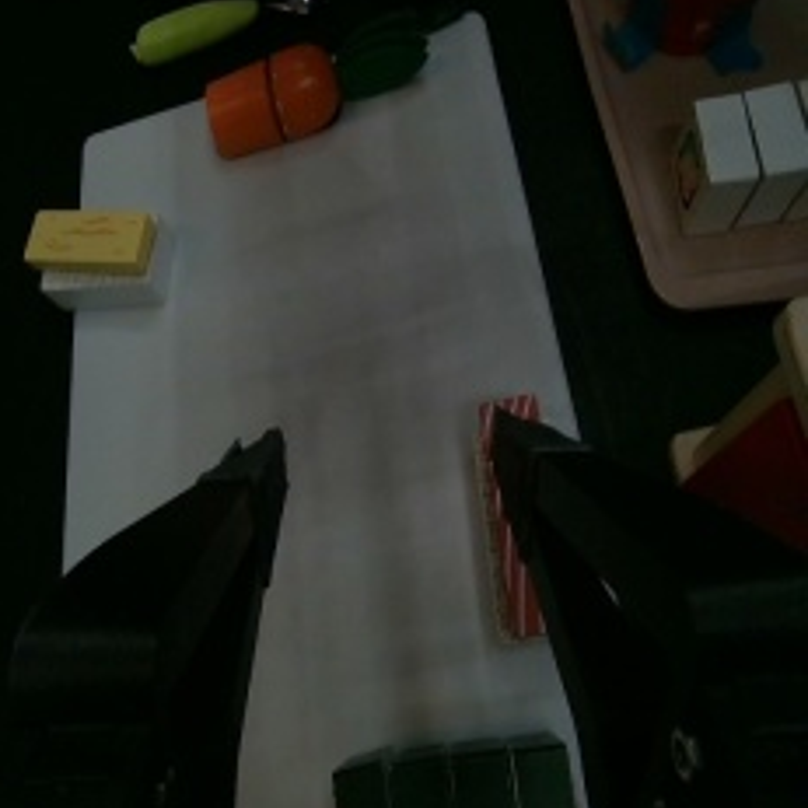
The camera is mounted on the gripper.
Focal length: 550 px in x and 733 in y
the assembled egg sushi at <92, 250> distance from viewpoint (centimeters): 29
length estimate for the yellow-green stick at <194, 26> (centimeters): 9
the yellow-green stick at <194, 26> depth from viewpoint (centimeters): 35
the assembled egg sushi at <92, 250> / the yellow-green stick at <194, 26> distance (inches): 5
